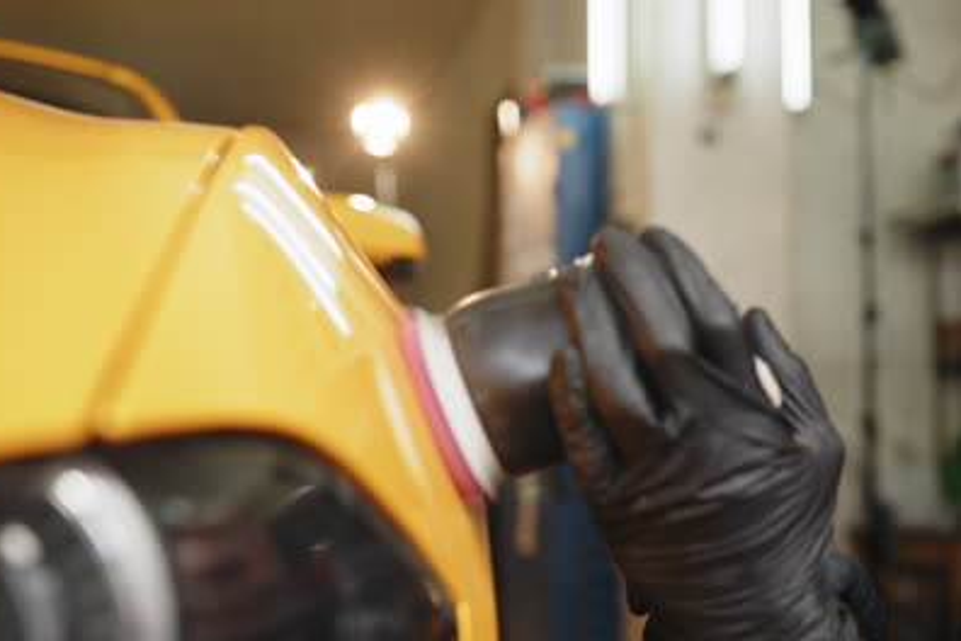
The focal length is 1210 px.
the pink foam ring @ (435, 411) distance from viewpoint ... 501 millimetres
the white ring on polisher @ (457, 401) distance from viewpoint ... 502 millimetres
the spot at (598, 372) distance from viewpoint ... 509 millimetres
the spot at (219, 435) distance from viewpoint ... 411 millimetres
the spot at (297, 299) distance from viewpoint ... 449 millimetres
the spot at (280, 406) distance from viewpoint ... 427 millimetres
